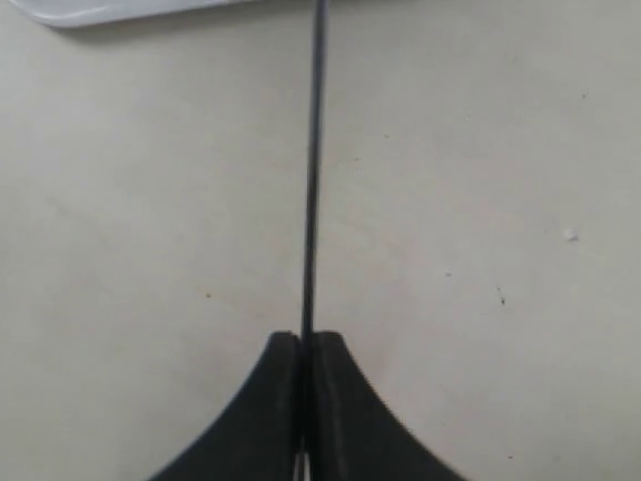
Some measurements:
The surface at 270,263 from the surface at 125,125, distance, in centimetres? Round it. ~8 centimetres
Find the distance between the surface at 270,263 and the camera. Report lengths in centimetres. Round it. The depth is 21 centimetres.
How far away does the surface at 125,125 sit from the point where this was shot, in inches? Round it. Its depth is about 9 inches.
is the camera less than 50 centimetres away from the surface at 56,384 yes
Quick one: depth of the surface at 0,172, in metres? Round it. 0.22 metres or so.
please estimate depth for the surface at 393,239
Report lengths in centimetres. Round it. Around 21 centimetres.
